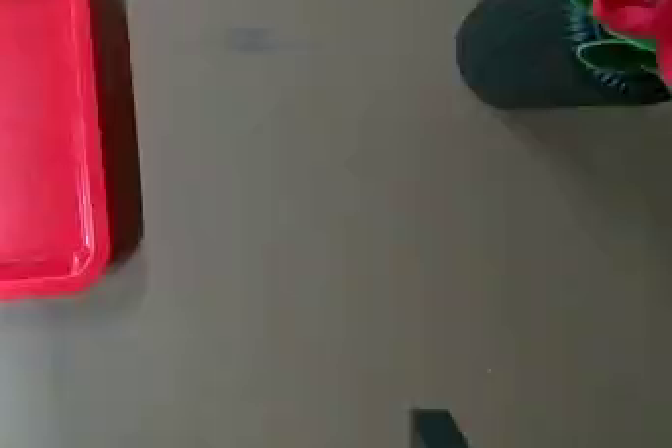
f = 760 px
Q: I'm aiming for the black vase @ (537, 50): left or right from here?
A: Right
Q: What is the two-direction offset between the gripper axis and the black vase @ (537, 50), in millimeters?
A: Right: 189 millimeters; up: 81 millimeters
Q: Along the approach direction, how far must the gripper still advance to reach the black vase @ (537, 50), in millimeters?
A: About 311 millimeters
